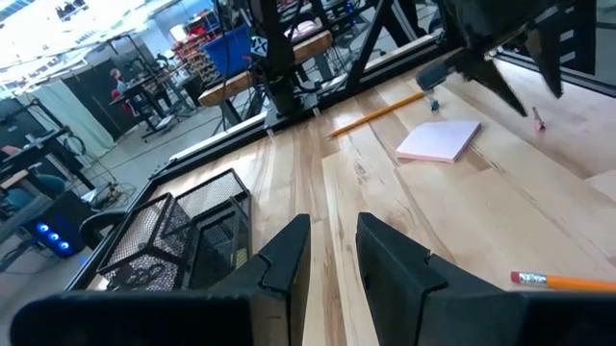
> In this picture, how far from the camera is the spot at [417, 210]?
31.6 cm.
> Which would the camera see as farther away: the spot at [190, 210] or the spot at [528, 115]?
The spot at [190, 210] lies farther out.
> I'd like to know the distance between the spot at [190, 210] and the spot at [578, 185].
approx 47.3 cm
